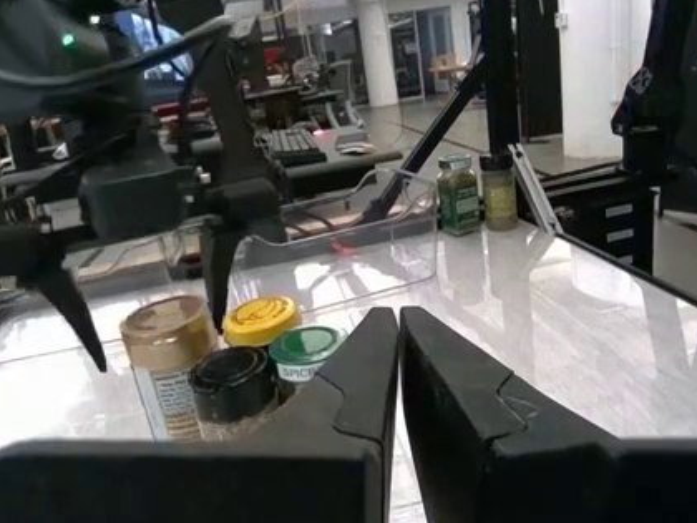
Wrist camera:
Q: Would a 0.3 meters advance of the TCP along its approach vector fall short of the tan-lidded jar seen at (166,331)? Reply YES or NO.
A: NO
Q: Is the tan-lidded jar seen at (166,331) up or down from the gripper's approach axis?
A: down
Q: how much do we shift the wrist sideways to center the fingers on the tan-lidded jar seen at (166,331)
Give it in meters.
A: left by 0.124
